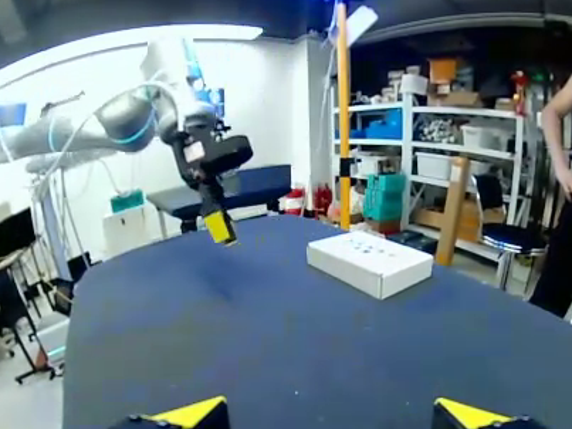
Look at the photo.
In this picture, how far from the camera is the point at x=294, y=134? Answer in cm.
Around 382.2 cm.

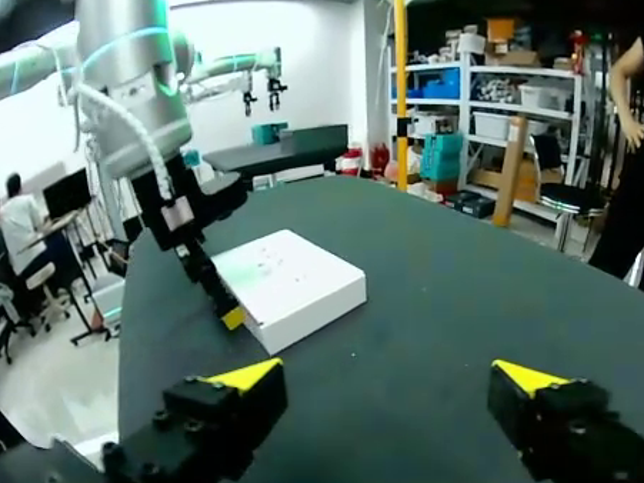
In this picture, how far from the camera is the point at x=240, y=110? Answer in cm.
Around 297.8 cm.

